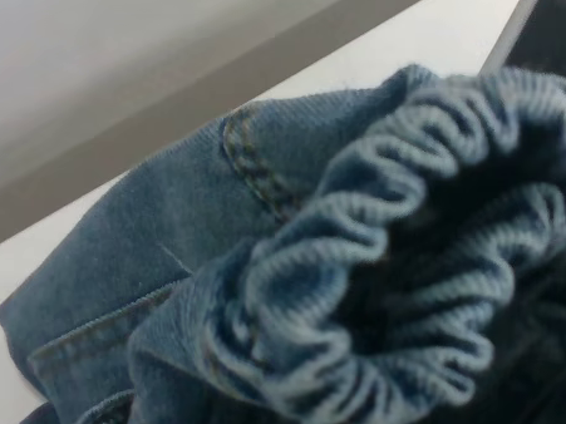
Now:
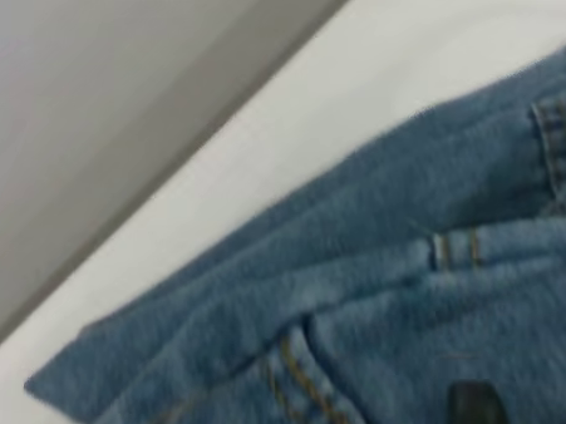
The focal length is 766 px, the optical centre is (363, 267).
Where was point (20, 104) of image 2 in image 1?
[70, 57]
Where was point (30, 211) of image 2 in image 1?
[30, 137]
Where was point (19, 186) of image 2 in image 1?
[34, 115]
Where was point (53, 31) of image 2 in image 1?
[119, 14]
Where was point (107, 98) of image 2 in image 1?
[123, 69]
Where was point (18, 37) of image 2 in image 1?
[98, 11]
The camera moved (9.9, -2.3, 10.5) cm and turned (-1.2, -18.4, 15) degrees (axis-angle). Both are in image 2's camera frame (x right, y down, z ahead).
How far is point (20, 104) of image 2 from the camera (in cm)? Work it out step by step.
Match in image 1: (70, 57)
Lens distortion: small
With the camera's turn undone = (70, 57) rotated by (1.2, 18.4, -15) degrees = (284, 103)
Disparity in x = 284 - 20 = 264 px
Pixels from centre = 284 - 363 = -79 px
Depth = (focal length * move right - pixels from centre * move ahead) / disparity = (766 * 9.9 - (-79) * 10.5) / 264 = (7583.4 - (-829.5)) / 264 = 8412.9 / 264 = 31.9 cm
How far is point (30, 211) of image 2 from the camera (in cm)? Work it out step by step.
Match in image 1: (30, 137)
Lens distortion: small
With the camera's turn undone = (30, 137) rotated by (1.2, 18.4, -15) degrees = (270, 185)
Disparity in x = 270 - 30 = 240 px
Pixels from centre = 270 - 363 = -93 px
Depth = (focal length * move right - pixels from centre * move ahead) / disparity = (766 * 9.9 - (-93) * 10.5) / 240 = (7583.4 - (-976.5)) / 240 = 8559.9 / 240 = 35.7 cm
